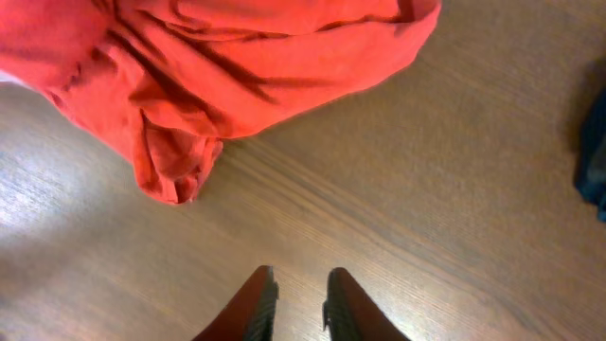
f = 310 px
The planar move that aligns the end effector with the red cloth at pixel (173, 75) is 12 centimeters to the left and 3 centimeters up.
Counting only the direction the gripper points, the dark garment at pixel (590, 183) is ahead of the jaw tips by 16 centimeters.
The side-to-side move that centers the gripper on the dark garment at pixel (590, 183) is 25 centimeters to the right.
